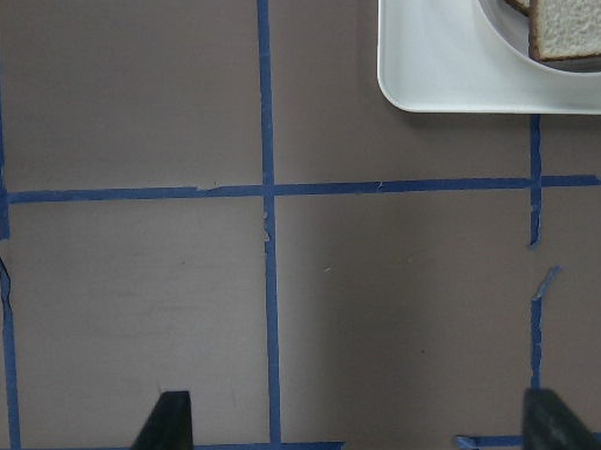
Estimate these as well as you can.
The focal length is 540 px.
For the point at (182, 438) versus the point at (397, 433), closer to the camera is the point at (182, 438).
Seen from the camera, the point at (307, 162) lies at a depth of forty-eight centimetres.
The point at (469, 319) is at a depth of forty-nine centimetres.
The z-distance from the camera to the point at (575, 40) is forty-five centimetres.
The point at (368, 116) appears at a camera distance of forty-eight centimetres.
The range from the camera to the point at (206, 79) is forty-eight centimetres.
